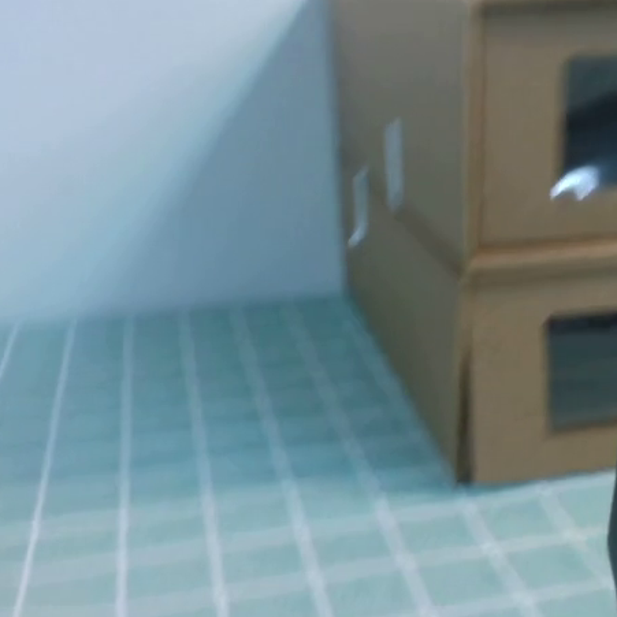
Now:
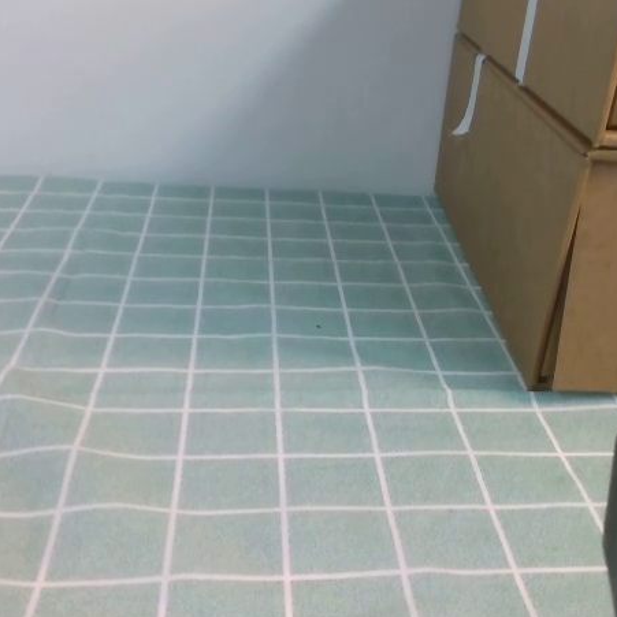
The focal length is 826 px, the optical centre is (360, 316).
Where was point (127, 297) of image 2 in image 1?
[53, 448]
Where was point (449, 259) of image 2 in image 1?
[365, 355]
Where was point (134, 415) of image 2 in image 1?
[71, 576]
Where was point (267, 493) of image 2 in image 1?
out of view
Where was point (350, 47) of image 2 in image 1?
[244, 170]
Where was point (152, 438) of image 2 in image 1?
[91, 598]
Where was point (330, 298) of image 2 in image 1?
[253, 418]
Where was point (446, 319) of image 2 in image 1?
[366, 423]
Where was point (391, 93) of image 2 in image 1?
[289, 207]
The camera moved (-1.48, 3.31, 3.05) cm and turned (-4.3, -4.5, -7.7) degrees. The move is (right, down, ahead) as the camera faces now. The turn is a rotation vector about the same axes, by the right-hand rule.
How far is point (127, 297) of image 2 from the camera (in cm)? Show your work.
Match in image 1: (53, 448)
Lens distortion: small
With the camera's turn undone = (53, 448) rotated by (4.3, 4.5, 7.7) degrees = (116, 346)
Disparity in y = 346 - 297 = 49 px
Pixels from centre = 346 - 316 = 30 px
Depth = (focal length · move down - pixels from centre · move ahead) / disparity = (826 · 3.31 - 30 · 3.05) / 49 = (2734.06 - 91.5) / 49 = 2642.56 / 49 = 53.9 cm
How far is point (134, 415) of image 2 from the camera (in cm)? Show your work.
Match in image 1: (71, 576)
Lens distortion: small
With the camera's turn undone = (71, 576) rotated by (4.3, 4.5, 7.7) degrees = (120, 469)
Disparity in y = 469 - 415 = 54 px
Pixels from centre = 469 - 316 = 153 px
Depth = (focal length · move down - pixels from centre · move ahead) / disparity = (826 · 3.31 - 153 · 3.05) / 54 = (2734.06 - 466.65) / 54 = 2267.41 / 54 = 42.0 cm
